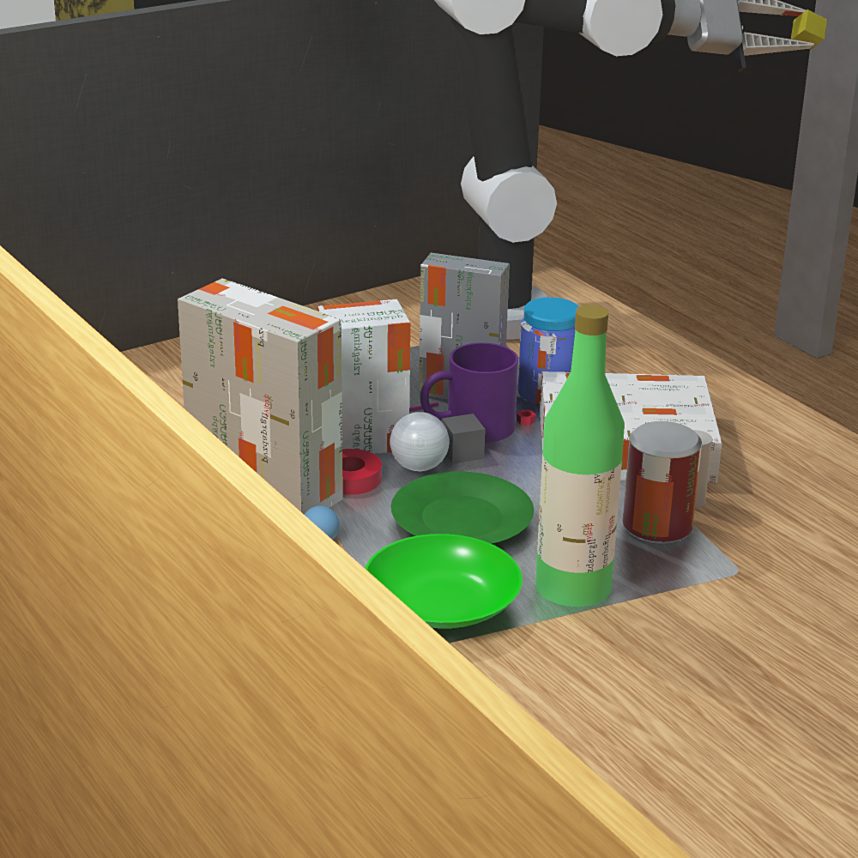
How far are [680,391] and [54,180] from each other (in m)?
0.771

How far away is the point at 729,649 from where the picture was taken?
1.633 m

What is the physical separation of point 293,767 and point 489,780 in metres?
0.259

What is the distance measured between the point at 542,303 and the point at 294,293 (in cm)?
39.7

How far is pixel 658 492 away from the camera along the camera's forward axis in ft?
5.771

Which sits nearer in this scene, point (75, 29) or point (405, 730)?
point (405, 730)

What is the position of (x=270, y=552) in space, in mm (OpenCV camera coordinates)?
(-99, 78, 1077)

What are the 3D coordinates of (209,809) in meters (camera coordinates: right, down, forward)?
(-0.165, 0.287, 1.297)

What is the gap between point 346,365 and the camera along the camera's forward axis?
1885 millimetres

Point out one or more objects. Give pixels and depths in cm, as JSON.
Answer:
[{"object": "box", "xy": [267, 386], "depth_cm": 176.0}]

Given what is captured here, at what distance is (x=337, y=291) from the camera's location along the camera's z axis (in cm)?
232.0

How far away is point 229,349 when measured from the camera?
5.821 feet

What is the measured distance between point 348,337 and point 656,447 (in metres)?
0.361

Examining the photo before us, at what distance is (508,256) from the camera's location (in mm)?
2180

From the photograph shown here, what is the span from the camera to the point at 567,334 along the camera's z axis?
79.05 inches

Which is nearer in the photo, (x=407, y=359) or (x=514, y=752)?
(x=514, y=752)

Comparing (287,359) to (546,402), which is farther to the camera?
(546,402)

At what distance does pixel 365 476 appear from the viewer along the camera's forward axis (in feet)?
6.124
